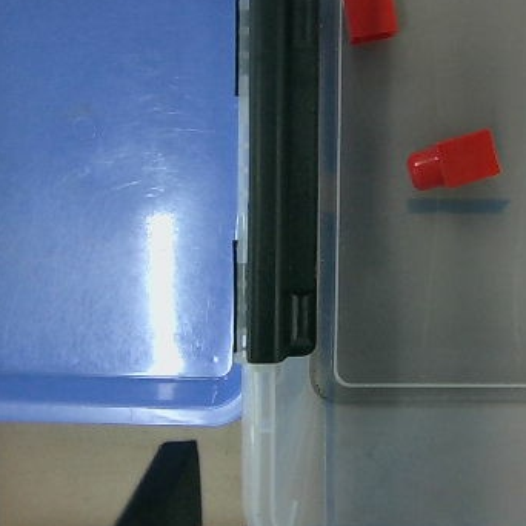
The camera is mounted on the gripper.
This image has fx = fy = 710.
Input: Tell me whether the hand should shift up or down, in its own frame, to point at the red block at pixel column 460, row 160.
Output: up
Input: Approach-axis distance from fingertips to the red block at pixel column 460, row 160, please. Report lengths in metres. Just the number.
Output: 0.308
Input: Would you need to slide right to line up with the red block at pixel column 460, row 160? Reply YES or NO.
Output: YES
